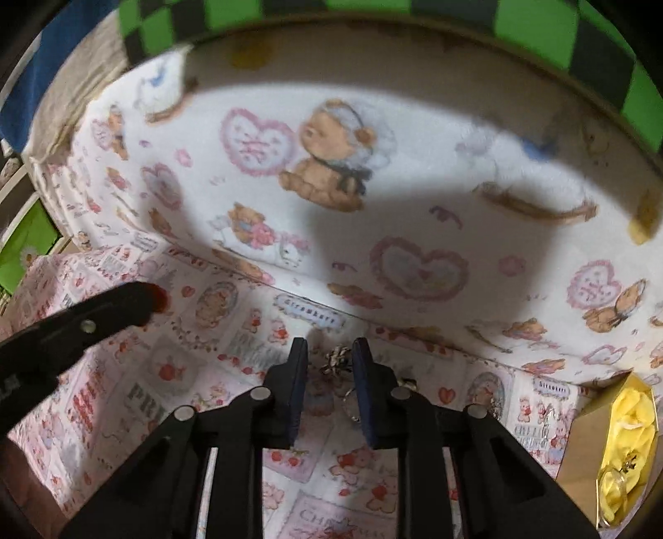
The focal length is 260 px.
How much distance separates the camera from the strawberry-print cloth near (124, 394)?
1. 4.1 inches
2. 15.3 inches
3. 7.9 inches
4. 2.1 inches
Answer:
1
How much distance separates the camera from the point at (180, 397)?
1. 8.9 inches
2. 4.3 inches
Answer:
2
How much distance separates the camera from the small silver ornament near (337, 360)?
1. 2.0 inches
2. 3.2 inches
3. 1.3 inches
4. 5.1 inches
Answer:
4
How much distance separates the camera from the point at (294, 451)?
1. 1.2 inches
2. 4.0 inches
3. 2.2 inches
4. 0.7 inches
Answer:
2
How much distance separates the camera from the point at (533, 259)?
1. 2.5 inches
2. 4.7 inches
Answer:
1
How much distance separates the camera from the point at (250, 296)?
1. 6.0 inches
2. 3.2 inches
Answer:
1
